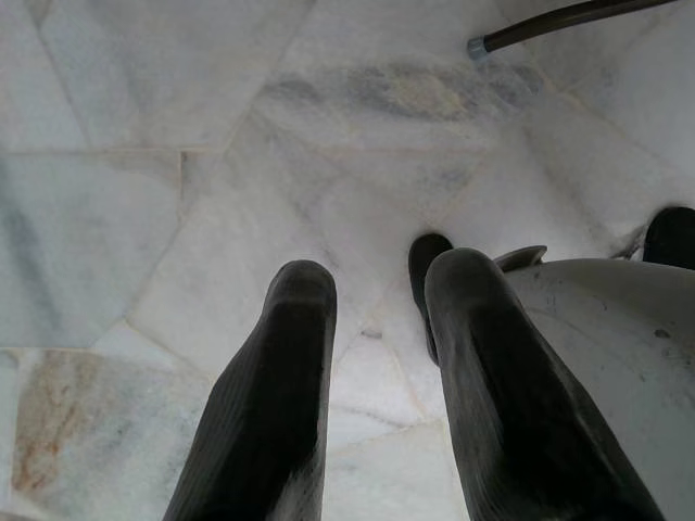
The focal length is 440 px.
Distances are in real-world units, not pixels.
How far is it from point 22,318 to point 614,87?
96.0 centimetres

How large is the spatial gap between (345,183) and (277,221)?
11.6 cm

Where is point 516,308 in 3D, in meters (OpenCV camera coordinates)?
(0.029, 0.009, 0.078)

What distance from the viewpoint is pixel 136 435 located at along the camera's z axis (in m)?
0.716

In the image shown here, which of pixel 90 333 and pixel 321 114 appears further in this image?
pixel 90 333

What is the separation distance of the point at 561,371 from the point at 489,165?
0.596 metres

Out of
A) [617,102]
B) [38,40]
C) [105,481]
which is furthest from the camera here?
[105,481]

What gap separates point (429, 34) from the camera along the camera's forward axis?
2.011 ft

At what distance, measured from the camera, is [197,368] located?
0.692 metres

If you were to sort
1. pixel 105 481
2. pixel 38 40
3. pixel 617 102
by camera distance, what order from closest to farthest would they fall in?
pixel 617 102 → pixel 38 40 → pixel 105 481

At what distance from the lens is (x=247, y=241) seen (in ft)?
2.174

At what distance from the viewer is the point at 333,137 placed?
637 millimetres

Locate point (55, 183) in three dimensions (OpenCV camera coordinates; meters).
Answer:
(-0.457, -0.117, 0.681)

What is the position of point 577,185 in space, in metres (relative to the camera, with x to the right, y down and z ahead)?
(0.319, -0.104, 0.618)

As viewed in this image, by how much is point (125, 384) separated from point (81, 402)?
0.084 meters

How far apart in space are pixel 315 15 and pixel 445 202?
1.059 ft

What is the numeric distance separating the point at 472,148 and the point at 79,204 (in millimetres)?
600

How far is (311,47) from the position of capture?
627 millimetres

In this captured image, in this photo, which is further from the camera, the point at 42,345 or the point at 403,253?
the point at 42,345

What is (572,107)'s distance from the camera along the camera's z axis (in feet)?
1.996

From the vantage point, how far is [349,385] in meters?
0.670

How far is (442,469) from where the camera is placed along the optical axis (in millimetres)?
671

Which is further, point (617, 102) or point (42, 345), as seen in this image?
point (42, 345)
